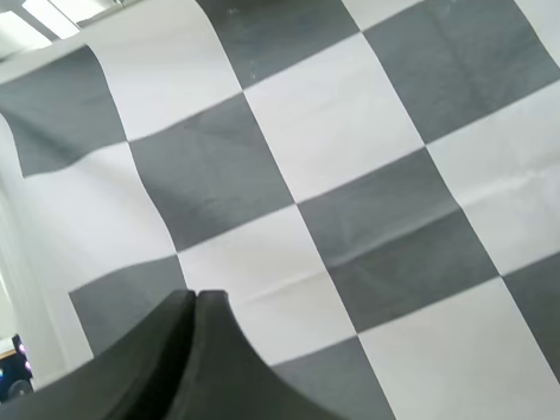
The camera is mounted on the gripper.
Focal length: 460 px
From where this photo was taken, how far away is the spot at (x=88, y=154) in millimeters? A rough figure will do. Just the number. 572
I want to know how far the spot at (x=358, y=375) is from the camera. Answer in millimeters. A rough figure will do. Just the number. 491
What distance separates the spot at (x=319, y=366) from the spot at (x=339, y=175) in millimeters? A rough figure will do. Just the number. 209
